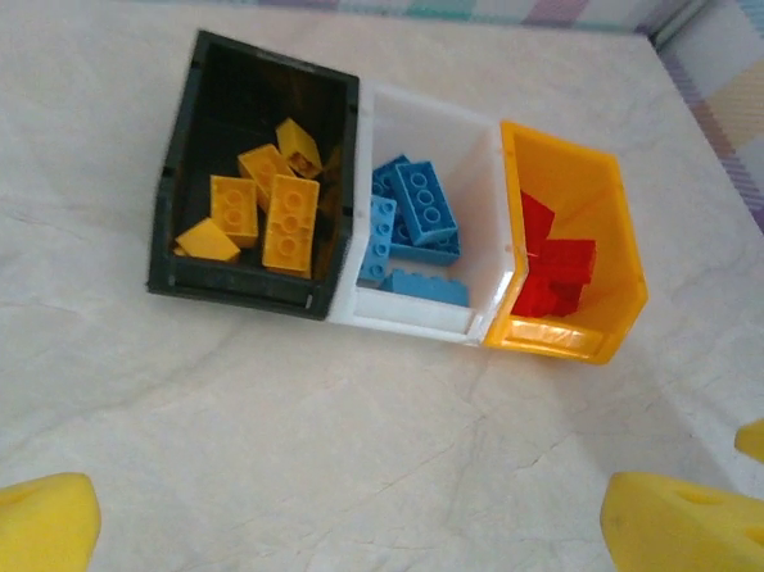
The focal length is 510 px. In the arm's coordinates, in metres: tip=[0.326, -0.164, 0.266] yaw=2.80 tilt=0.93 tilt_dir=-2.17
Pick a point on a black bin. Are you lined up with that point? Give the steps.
Black bin: at (238, 289)
Where the gripper would land if lowered straight down: (214, 528)
Gap right in the image ≈ -0.003 m
Gap up in the image ≈ 0.143 m
Image right, in the arm's axes = (cos(yaw), sin(yaw)) = (cos(2.80), sin(2.80)) = (-0.942, 0.335)
Image up, in the arm's axes = (-sin(yaw), cos(yaw)) = (-0.335, -0.942)
Move = gap right * image right + gap up * image up = -0.003 * (-0.942, 0.335) + 0.143 * (-0.335, -0.942) = (-0.045, -0.136) m
Goal = tip + move = (0.326, -0.164) + (-0.045, -0.136) = (0.281, -0.300) m
Length of the move = sqrt((-0.045)^2 + (-0.136)^2) = 0.143 m
Lined up (within 0.02 m)? 0.143 >= 0.02, so no
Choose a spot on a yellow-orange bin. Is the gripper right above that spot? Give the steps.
Yellow-orange bin: at (559, 336)
Where the gripper would land if lowered straight down: (214, 528)
Gap right in the image ≈ 0.245 m
Gap up in the image ≈ 0.137 m
Image right, in the arm's axes = (cos(yaw), sin(yaw)) = (cos(2.80), sin(2.80)) = (-0.942, 0.335)
Image up, in the arm's axes = (-sin(yaw), cos(yaw)) = (-0.335, -0.942)
Move = gap right * image right + gap up * image up = 0.245 * (-0.942, 0.335) + 0.137 * (-0.335, -0.942) = (-0.277, -0.047) m
Goal = tip + move = (0.326, -0.164) + (-0.277, -0.047) = (0.049, -0.211) m
Length of the move = sqrt((-0.277)^2 + (-0.047)^2) = 0.281 m
Lined up (within 0.02 m)? 0.281 >= 0.02, so no
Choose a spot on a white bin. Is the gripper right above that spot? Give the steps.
White bin: at (411, 319)
Where the gripper would land if lowered straight down: (214, 528)
Gap right in the image ≈ 0.119 m
Gap up in the image ≈ 0.136 m
Image right, in the arm's axes = (cos(yaw), sin(yaw)) = (cos(2.80), sin(2.80)) = (-0.942, 0.335)
Image up, in the arm's axes = (-sin(yaw), cos(yaw)) = (-0.335, -0.942)
Move = gap right * image right + gap up * image up = 0.119 * (-0.942, 0.335) + 0.136 * (-0.335, -0.942) = (-0.158, -0.088) m
Goal = tip + move = (0.326, -0.164) + (-0.158, -0.088) = (0.168, -0.252) m
Length of the move = sqrt((-0.158)^2 + (-0.088)^2) = 0.181 m
Lined up (within 0.02 m)? 0.181 >= 0.02, so no
